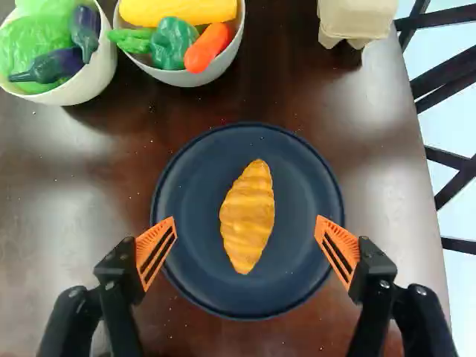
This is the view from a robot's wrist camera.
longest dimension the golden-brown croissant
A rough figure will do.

13 centimeters

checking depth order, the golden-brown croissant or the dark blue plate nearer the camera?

the golden-brown croissant

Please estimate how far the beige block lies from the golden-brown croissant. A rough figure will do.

29 centimeters

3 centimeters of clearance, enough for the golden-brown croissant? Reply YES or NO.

NO

